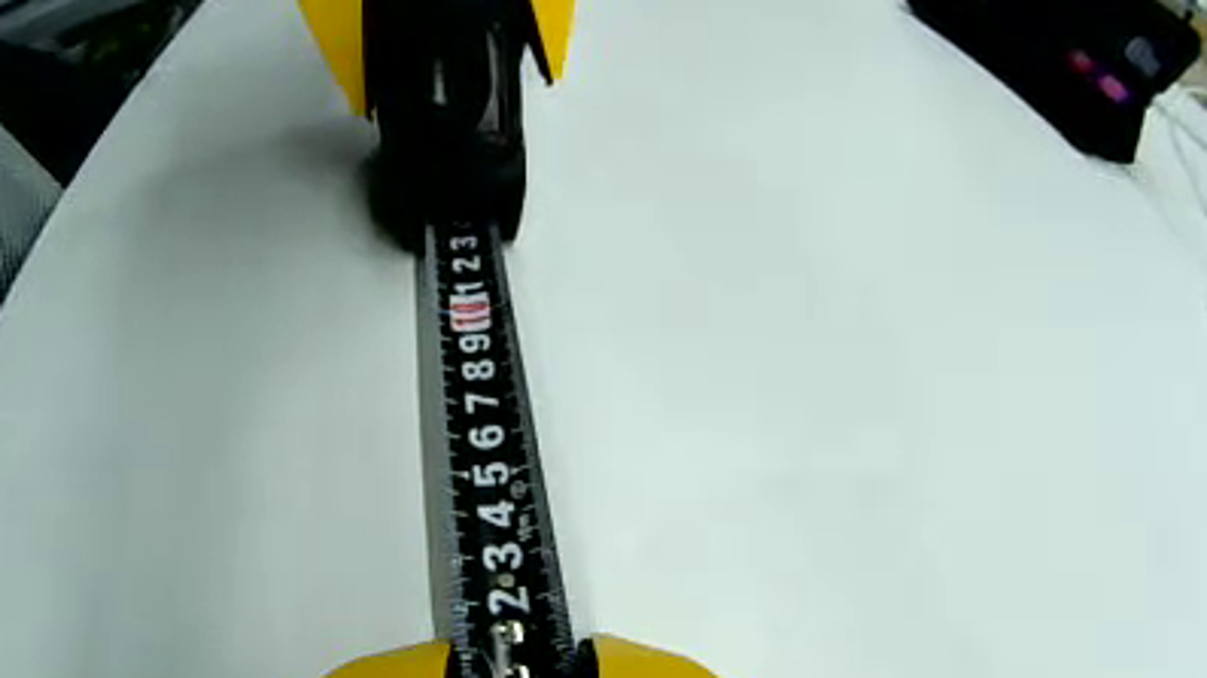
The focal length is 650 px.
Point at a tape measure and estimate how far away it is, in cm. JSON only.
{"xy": [497, 567], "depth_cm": 12.8}
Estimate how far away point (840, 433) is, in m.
0.161
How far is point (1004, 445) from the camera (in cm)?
15.4
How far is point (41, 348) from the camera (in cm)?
19.1
